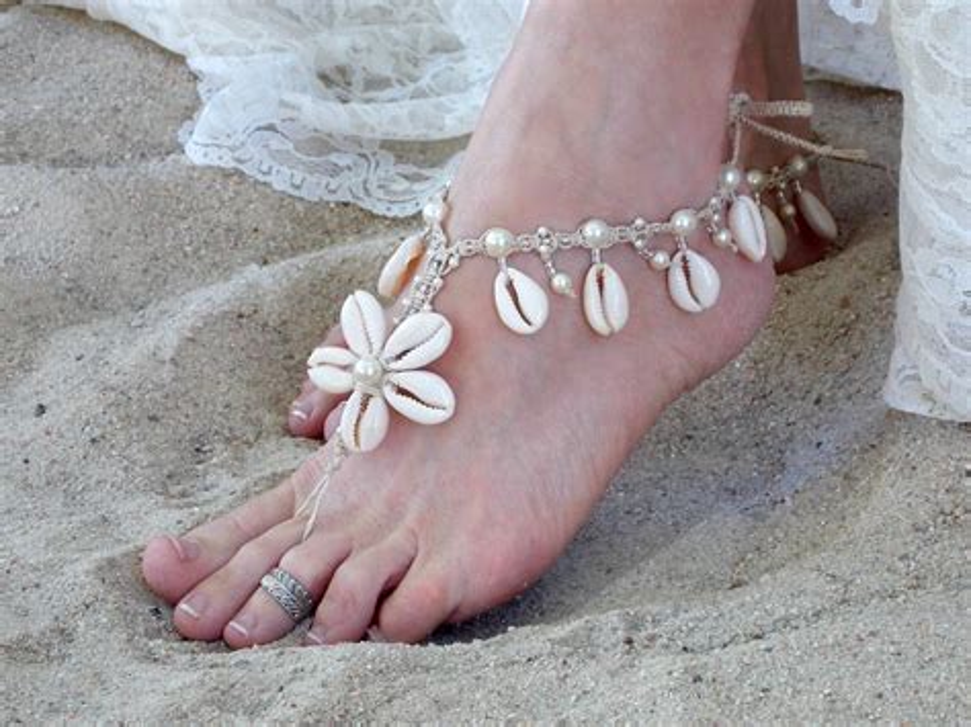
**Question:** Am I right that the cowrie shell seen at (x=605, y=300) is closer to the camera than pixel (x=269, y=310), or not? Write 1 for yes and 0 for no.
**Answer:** 1

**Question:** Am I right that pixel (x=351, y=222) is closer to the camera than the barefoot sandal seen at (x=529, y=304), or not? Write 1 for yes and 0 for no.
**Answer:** 0

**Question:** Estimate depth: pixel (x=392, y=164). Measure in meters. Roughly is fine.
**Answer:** Somewhere near 1.06 meters.

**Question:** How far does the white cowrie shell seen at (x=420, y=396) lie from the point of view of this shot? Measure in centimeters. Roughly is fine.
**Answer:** Close to 80 centimeters.

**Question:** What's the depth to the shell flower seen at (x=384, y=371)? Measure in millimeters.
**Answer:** Roughly 811 millimeters.

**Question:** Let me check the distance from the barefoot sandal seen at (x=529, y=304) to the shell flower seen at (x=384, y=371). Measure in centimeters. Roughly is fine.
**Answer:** Roughly 5 centimeters.

